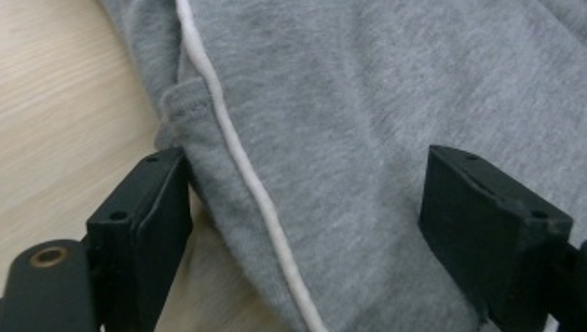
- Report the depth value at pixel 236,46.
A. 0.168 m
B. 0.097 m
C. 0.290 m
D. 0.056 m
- B.
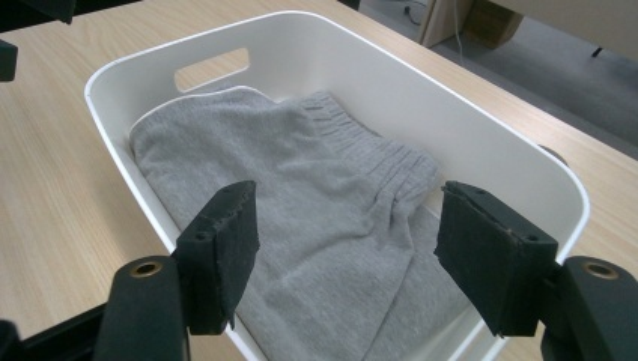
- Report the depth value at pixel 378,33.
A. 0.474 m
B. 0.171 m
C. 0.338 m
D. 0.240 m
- A.
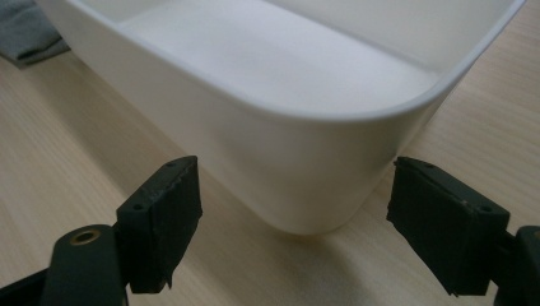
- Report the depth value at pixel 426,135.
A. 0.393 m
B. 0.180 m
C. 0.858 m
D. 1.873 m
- B.
